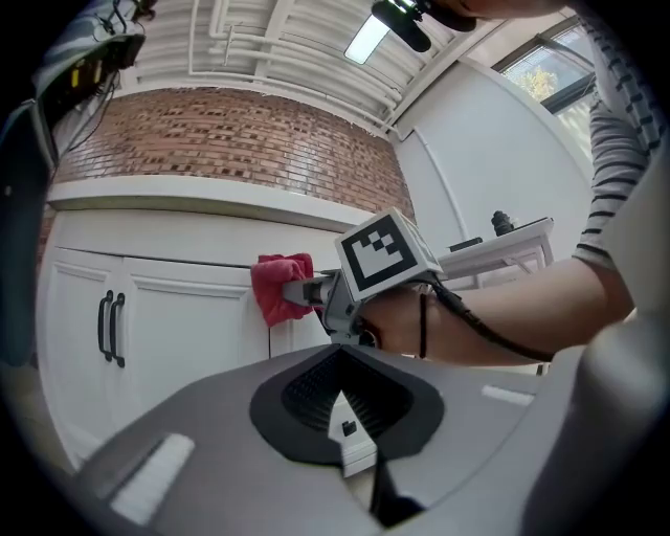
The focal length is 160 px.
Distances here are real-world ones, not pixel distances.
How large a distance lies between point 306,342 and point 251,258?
182 mm

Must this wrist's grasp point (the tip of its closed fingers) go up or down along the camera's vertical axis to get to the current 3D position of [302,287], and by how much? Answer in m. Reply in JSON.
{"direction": "up", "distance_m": 0.029}

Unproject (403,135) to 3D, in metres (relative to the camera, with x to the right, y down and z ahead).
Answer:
(0.835, -1.633, 1.552)

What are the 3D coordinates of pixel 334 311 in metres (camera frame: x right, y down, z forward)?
(-0.002, 0.042, 0.142)

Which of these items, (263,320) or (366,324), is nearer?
(366,324)

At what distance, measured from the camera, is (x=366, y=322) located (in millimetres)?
148

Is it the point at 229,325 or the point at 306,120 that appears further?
the point at 306,120

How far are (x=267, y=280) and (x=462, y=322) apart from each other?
8.81 inches

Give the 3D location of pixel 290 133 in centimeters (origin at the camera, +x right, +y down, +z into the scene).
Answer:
(-36.5, -105.6, 101.1)

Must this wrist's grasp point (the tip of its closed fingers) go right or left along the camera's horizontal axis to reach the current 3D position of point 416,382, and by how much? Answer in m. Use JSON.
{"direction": "right", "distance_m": 0.028}

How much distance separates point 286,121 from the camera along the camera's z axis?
3.373ft

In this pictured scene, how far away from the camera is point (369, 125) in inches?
64.37

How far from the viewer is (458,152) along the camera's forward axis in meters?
1.029

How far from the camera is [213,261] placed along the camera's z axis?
0.234 m

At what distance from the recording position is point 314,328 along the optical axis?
0.279m

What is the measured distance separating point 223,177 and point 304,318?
0.940m

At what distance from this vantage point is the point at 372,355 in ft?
0.285

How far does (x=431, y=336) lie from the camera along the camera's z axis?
0.118 metres

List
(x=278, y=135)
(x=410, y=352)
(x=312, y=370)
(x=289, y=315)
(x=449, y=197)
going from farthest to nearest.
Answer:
(x=449, y=197)
(x=278, y=135)
(x=289, y=315)
(x=410, y=352)
(x=312, y=370)

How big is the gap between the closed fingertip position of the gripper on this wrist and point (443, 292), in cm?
8.8

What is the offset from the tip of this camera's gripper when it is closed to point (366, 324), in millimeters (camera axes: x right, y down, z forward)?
(22, 3, 38)

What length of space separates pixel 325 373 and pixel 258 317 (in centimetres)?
20.3

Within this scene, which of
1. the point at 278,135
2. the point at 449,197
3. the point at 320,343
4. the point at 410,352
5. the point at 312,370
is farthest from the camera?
the point at 449,197

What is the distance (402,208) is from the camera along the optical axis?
1.352 meters

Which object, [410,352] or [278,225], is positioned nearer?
[410,352]

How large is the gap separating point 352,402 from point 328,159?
1.370m

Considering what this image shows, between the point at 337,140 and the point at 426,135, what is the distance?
101.0 cm
